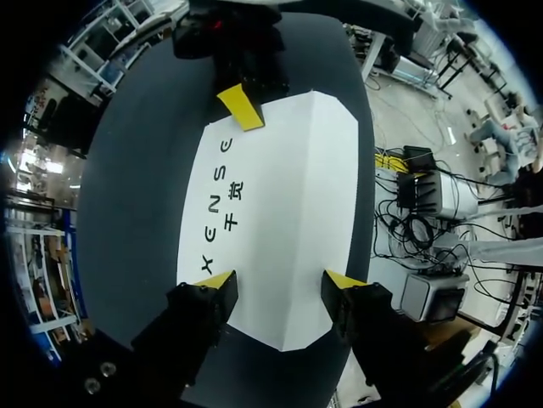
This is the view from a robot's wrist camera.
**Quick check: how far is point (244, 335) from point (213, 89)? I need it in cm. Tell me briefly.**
About 38.2 cm, straight-line.

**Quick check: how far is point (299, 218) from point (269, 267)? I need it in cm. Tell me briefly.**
Roughly 3.7 cm in a straight line.

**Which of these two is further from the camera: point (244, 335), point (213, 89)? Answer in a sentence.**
That would be point (213, 89).

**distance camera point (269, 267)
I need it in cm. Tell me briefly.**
Roughly 11.2 cm from the viewpoint.

